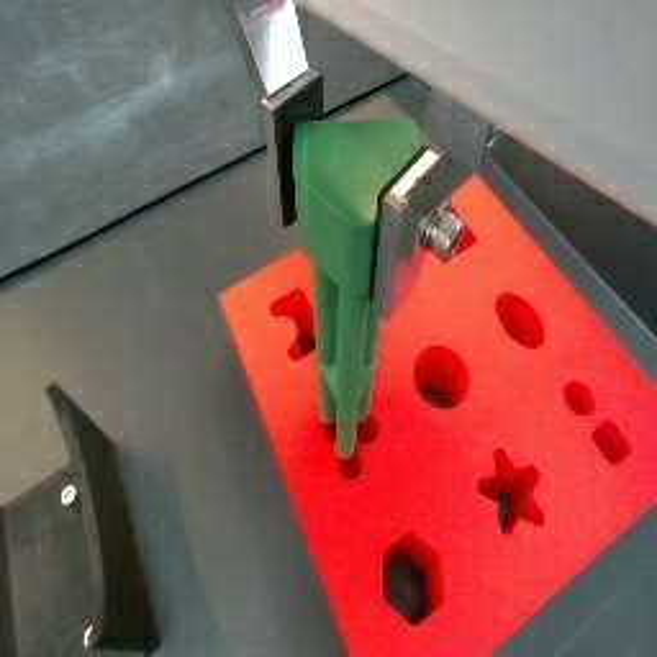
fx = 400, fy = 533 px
- What distance is the spot at pixel (180, 283) from the camera at?
- 363 mm
- how far away is the spot at pixel (37, 139) from the camera in this shot
- 369 mm
- Which sits further from the lens, the spot at pixel (319, 237) or the spot at pixel (576, 545)?
- the spot at pixel (576, 545)
- In this image, which is closer: the spot at pixel (583, 363) or the spot at pixel (355, 347)?
- the spot at pixel (355, 347)
